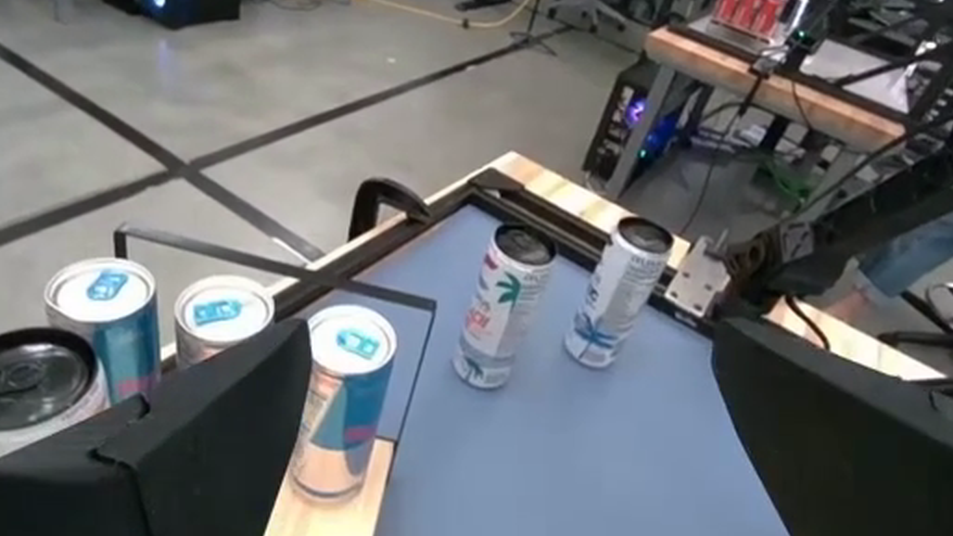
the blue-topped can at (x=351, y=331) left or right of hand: left
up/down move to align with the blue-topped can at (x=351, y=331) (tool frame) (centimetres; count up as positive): -11.2
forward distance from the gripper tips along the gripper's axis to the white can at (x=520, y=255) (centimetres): 35.3
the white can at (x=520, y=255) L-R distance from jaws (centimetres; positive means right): 3.8
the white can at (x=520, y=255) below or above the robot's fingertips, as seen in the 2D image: above
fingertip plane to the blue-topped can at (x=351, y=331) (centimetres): 21.3
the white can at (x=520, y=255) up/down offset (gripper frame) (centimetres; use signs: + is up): -11.9
